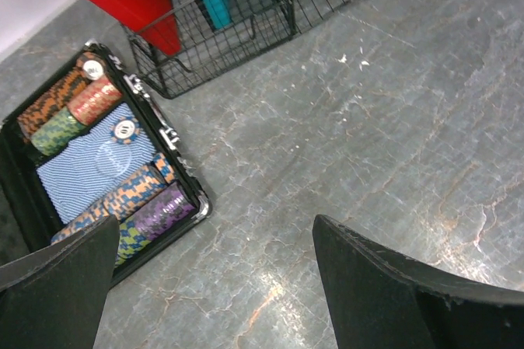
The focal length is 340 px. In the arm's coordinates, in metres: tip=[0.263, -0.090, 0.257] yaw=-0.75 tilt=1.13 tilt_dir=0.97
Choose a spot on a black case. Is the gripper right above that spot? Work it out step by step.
Black case: pixel (14, 156)
Spot straight below the gripper: (283, 244)
Error right in the image ~ -0.363 m
Error up in the image ~ 0.127 m
Image right, in the arm's axes = (cos(yaw), sin(yaw)) = (cos(-0.75), sin(-0.75)) = (0.732, -0.682)
Image up, in the arm's axes = (-sin(yaw), cos(yaw)) = (0.682, 0.732)
Move = error right * image right + error up * image up = -0.363 * (0.732, -0.682) + 0.127 * (0.682, 0.732) = (-0.179, 0.341) m
New position = tip + move = (0.263, -0.090) + (-0.179, 0.341) = (0.084, 0.251) m
Length of the move = sqrt((-0.179)**2 + 0.341**2) = 0.385 m
Lined up (within 0.02 m)? 0.385 >= 0.02, so no
